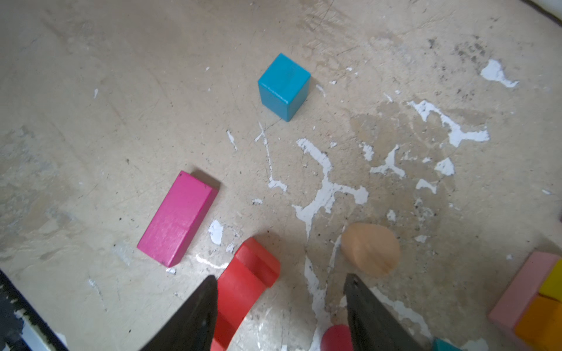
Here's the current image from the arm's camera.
To carry something from the red cylinder at pixel (336, 337) over to the red block at pixel (248, 280), which direction in the camera image does the arm travel, left or right?
left
Would moving the gripper rightward in the image take it from the red cylinder at pixel (336, 337) toward the magenta bar at pixel (177, 217)?
no
